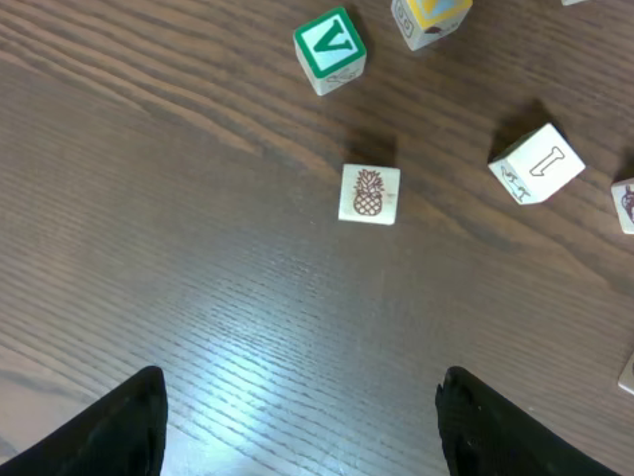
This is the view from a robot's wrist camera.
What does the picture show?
Several small blocks with letters and pictures on them are scattered on a dark wooden surface, with two black gripper fingers at the bottom edge.

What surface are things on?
They are on a dark brown surface with a wood grain.

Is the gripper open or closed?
The gripper is open.

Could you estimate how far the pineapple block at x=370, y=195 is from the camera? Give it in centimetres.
23.3 cm from the camera.

